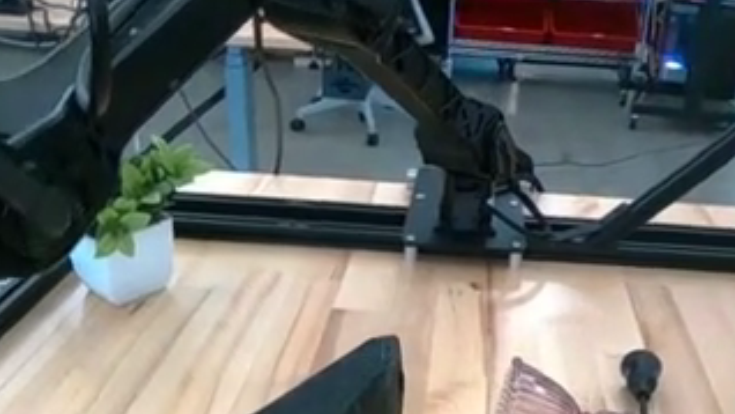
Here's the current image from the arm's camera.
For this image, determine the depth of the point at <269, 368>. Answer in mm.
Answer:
Around 605 mm.
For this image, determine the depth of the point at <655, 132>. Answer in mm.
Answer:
Around 3863 mm.
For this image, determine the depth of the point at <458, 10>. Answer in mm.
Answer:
Around 4686 mm.
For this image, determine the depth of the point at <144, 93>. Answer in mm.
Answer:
Around 391 mm.
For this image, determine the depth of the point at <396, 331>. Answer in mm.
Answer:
Around 649 mm.
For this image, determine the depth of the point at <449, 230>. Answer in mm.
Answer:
Around 780 mm.
